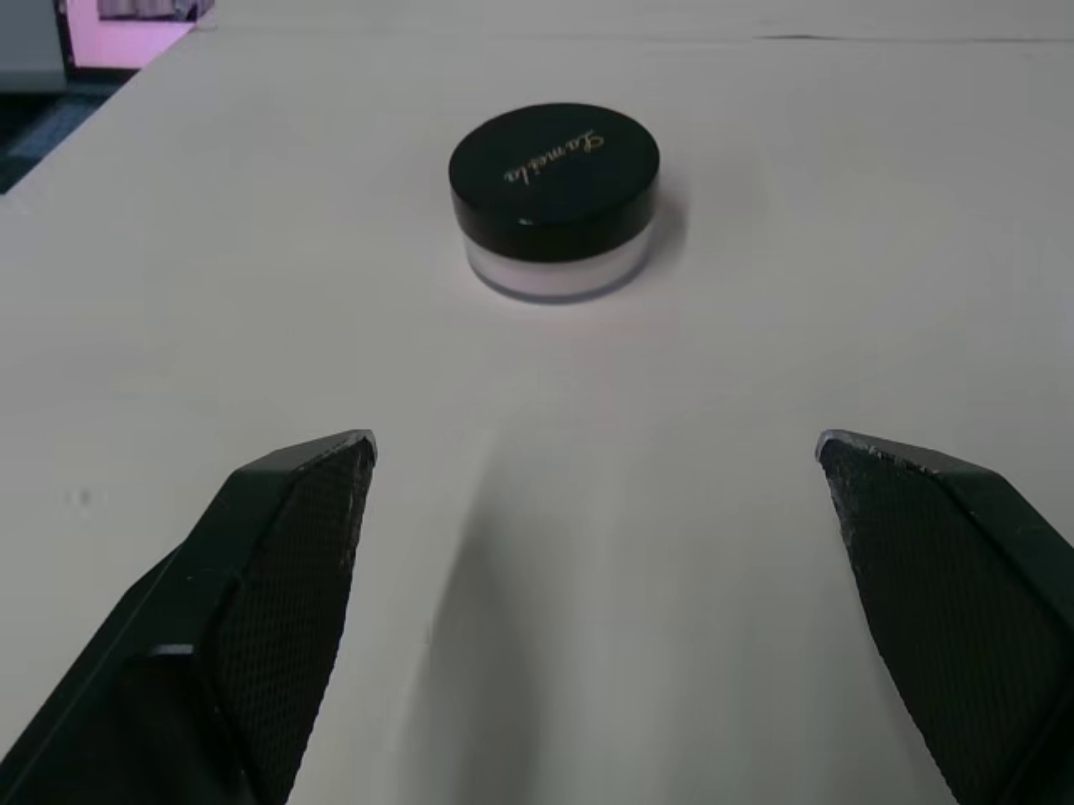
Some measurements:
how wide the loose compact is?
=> I'd estimate 50 mm.
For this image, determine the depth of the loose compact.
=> Its depth is about 160 mm.
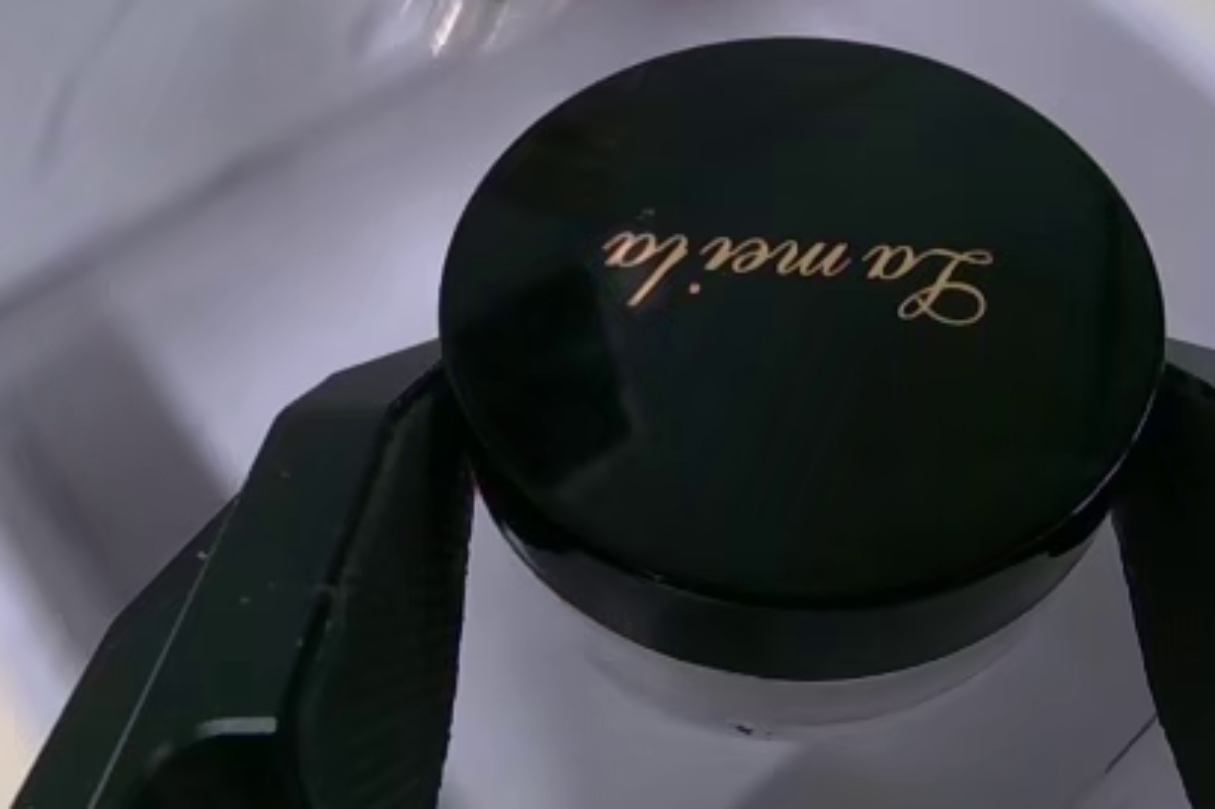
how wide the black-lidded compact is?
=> I'd estimate 49 mm.
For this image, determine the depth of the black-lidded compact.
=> Its depth is about 81 mm.
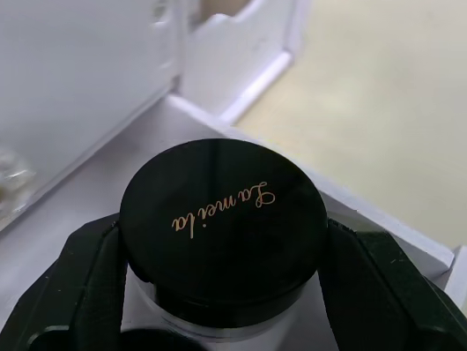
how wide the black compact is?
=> I'd estimate 47 mm.
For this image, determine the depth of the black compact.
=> Its depth is about 80 mm.
